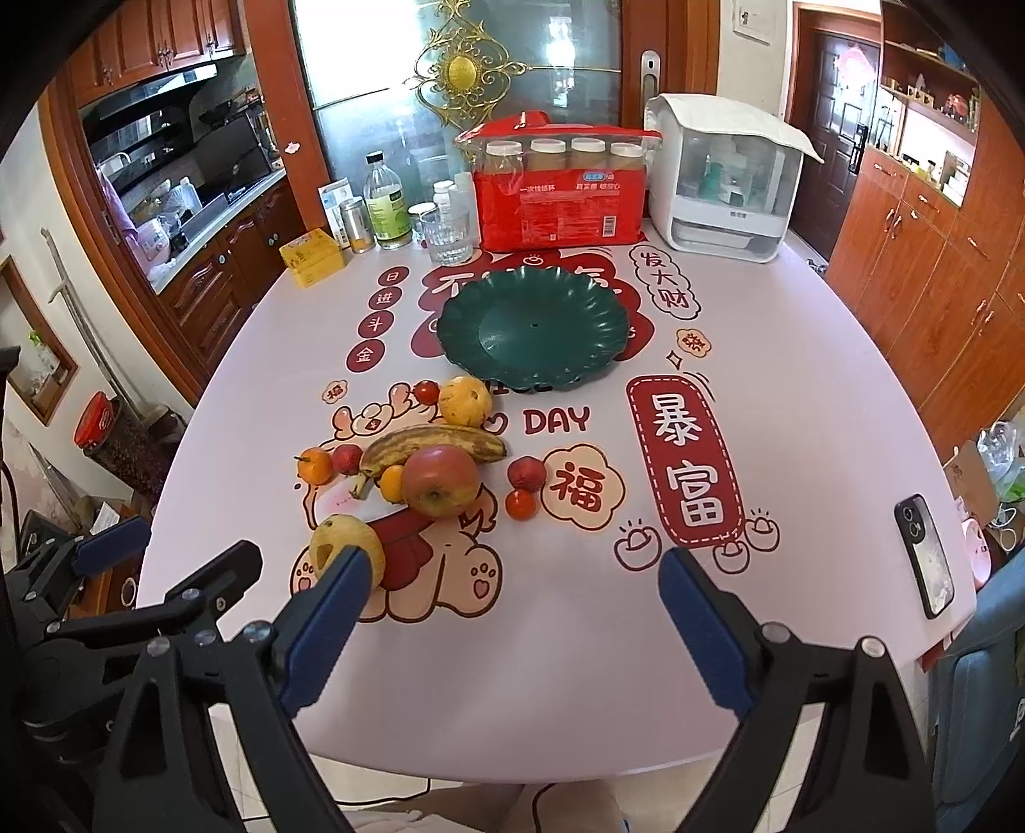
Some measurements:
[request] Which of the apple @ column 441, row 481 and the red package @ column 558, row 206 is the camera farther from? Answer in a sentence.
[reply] Of the pair the apple @ column 441, row 481 and the red package @ column 558, row 206, the one farther out is the red package.
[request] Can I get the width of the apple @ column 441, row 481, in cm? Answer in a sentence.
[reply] The estimated width of the apple @ column 441, row 481 is 7.0 cm.
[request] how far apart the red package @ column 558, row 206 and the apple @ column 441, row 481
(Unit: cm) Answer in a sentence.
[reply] The real-world distance between the red package @ column 558, row 206 and the apple @ column 441, row 481 is approximately 48.9 cm.
